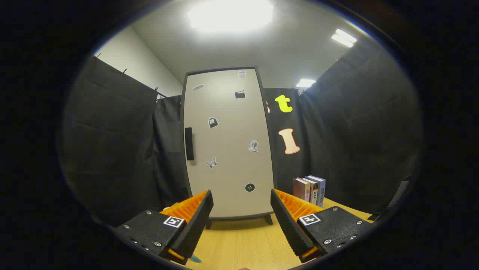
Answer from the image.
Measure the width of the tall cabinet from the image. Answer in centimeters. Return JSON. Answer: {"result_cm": 32.4}
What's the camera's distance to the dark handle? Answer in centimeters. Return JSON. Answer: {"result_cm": 42.8}
